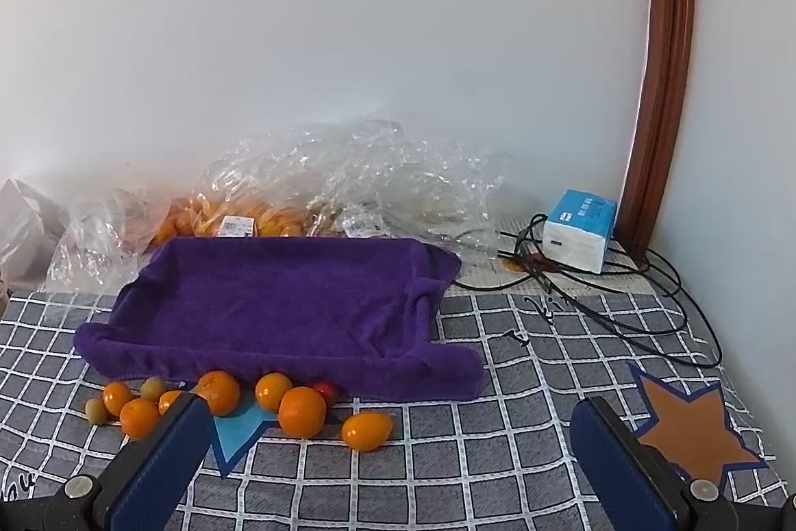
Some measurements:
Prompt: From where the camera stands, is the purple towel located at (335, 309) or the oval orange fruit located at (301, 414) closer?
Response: The oval orange fruit

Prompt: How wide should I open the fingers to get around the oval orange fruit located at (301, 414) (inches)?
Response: 1.5 in

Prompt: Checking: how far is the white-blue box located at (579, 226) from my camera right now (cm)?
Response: 51.5 cm

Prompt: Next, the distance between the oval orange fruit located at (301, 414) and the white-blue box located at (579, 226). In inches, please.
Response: 16.3 in

